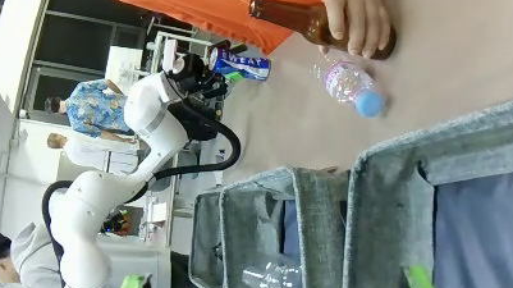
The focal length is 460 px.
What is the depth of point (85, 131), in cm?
431.7
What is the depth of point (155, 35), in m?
5.67
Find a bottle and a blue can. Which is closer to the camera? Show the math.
Bottle: at (347, 82), depth ≈ 59.6 cm
Blue can: at (256, 68), depth ≈ 102.1 cm
Comparison: 59.6 < 102.1
Closer: bottle
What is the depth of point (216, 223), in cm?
112.3
